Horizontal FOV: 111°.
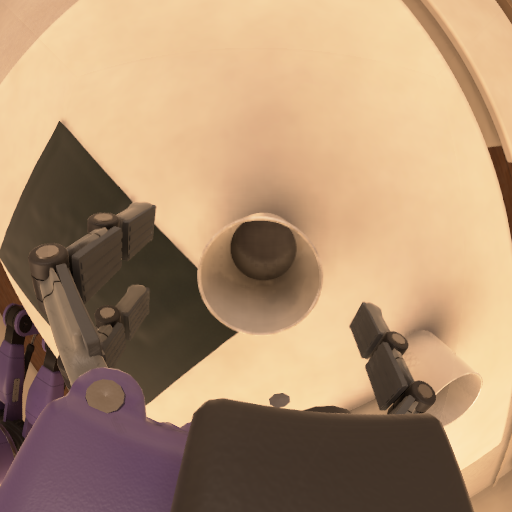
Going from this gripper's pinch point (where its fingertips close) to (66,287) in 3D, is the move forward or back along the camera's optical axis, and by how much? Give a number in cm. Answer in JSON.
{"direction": "back", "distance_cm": 9.3}

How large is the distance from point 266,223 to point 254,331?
97mm

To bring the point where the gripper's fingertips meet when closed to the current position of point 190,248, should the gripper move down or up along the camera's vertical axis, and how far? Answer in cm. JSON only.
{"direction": "up", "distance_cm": 2.7}

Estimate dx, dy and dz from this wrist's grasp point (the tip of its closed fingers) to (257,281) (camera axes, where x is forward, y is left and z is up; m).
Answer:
(0.074, -0.001, -0.001)

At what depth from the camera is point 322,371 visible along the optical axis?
0.26 metres

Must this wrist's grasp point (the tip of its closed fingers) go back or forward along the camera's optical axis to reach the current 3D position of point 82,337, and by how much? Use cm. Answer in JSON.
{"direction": "back", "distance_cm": 10.3}

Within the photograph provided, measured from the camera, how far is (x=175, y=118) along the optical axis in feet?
0.68

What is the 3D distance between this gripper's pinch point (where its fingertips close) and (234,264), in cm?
7.8

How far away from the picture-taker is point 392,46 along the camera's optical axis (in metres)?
0.18

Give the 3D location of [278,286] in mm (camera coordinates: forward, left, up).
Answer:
(210, -18, -24)

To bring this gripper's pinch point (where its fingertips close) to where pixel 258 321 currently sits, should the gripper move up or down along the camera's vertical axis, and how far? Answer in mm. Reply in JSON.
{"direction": "down", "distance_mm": 21}

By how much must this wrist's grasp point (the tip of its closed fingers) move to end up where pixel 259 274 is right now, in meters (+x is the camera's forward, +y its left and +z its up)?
(0.076, -0.003, 0.005)

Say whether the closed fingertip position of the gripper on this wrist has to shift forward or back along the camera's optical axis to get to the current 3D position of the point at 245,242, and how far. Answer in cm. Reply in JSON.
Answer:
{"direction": "forward", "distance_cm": 7.0}

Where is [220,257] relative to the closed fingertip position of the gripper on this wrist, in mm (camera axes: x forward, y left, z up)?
(38, 26, 20)

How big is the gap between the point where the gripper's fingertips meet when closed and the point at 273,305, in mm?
35

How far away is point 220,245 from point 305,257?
59 mm

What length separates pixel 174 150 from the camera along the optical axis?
215 millimetres

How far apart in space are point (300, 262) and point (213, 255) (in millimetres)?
69

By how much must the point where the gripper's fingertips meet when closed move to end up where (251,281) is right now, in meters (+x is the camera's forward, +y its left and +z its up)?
(0.071, 0.004, -0.001)

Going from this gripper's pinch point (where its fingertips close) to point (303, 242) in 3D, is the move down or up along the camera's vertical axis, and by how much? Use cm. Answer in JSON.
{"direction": "up", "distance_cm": 2.9}
